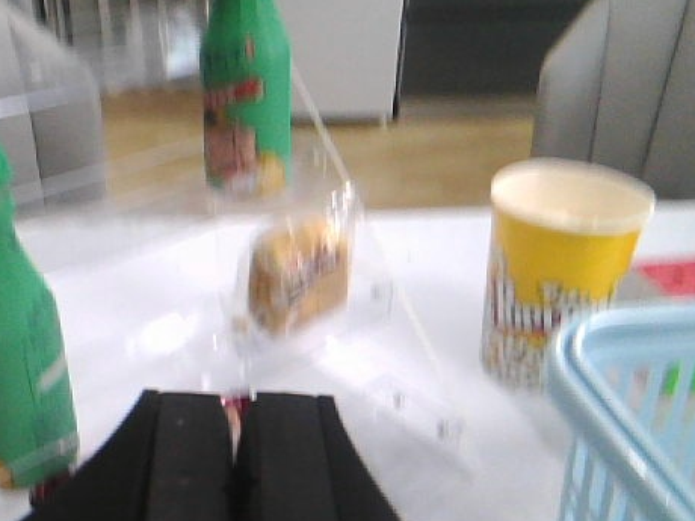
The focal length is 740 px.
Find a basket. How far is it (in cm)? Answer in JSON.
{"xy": [632, 372], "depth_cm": 43.3}
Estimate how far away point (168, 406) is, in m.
0.11
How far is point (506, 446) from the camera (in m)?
0.60
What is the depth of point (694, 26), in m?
1.50
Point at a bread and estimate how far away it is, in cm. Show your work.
Location: (299, 258)
Edges: (298, 222), (298, 325)
Apparent span = 325 - 222 = 103 px
True span ≈ 7.5 cm
Depth = focal length * true span / apparent span = 740 * 7.5 / 103 = 53.9 cm
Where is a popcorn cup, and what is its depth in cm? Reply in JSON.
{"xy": [547, 231], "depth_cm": 55.4}
